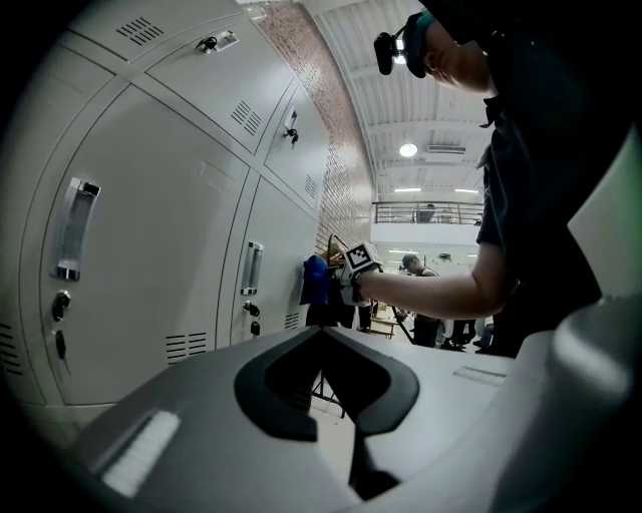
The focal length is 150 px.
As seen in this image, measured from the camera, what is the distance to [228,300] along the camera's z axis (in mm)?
242

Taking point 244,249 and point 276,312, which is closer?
point 244,249

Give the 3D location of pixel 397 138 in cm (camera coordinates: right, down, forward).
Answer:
(212.6, -325.4, 334.9)

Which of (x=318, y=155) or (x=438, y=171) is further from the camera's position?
(x=438, y=171)

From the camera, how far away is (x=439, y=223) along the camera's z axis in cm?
379.4

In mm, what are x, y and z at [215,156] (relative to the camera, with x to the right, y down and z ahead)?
(-178, -165, 196)

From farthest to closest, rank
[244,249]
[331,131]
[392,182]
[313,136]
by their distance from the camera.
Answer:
[392,182] > [331,131] > [313,136] > [244,249]

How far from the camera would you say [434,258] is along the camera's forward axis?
396.7cm

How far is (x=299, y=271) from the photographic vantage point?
452 mm

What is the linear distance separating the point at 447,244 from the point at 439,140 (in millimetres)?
2992

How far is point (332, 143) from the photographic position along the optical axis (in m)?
1.819

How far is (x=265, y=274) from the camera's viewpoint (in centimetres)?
32.8

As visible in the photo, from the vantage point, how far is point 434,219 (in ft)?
13.281

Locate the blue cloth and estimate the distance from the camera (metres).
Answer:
(315,281), 0.413 metres

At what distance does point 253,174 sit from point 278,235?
0.494ft

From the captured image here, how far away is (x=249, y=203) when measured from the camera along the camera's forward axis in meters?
0.275

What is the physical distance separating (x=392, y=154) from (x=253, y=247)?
5174 millimetres

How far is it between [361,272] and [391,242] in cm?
449.8
